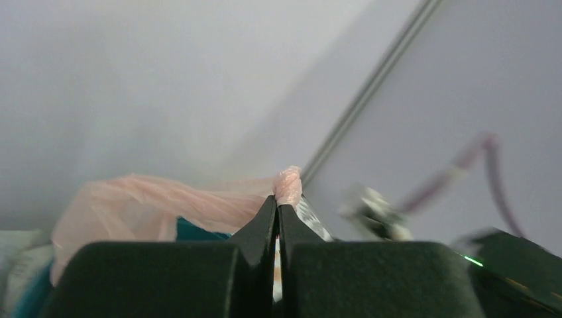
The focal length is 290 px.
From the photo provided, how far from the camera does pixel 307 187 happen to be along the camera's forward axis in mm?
990

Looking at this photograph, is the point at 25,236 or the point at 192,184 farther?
the point at 192,184

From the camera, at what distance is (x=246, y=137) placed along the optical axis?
634 mm

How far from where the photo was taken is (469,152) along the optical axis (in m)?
0.64

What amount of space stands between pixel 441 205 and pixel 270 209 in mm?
699

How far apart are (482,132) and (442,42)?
0.22 metres

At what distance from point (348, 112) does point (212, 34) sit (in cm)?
50.5

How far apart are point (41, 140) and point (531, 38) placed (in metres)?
0.84

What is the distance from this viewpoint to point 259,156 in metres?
0.73

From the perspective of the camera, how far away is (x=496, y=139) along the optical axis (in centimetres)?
59.9

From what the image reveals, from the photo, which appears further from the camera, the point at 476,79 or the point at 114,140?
the point at 476,79

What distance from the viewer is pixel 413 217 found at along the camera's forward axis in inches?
29.29

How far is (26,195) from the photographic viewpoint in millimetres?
418

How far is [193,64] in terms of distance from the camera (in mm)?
426

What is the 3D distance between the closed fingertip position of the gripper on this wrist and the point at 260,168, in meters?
0.63

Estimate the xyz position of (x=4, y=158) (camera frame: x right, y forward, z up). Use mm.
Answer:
(-354, 360, 5)

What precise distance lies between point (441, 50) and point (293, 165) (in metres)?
0.49

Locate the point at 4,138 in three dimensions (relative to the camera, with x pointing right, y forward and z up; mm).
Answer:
(-338, 344, 28)

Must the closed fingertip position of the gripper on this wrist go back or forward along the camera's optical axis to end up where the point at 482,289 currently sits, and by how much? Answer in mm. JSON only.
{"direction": "forward", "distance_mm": 21}

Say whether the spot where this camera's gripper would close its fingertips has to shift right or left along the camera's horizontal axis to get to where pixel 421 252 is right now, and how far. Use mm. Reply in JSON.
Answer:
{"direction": "right", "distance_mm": 19}

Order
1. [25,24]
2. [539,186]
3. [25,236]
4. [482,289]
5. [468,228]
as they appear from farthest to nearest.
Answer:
1. [468,228]
2. [539,186]
3. [25,236]
4. [25,24]
5. [482,289]

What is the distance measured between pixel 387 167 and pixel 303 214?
0.28m

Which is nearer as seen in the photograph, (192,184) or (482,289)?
(482,289)

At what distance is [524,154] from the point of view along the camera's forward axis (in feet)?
1.87

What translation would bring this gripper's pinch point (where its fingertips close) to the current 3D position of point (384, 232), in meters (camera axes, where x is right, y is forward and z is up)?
(0.073, 0.049, -0.030)

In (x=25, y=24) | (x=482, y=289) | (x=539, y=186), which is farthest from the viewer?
(x=539, y=186)

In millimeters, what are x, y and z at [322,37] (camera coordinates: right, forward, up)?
(77, 550, 241)
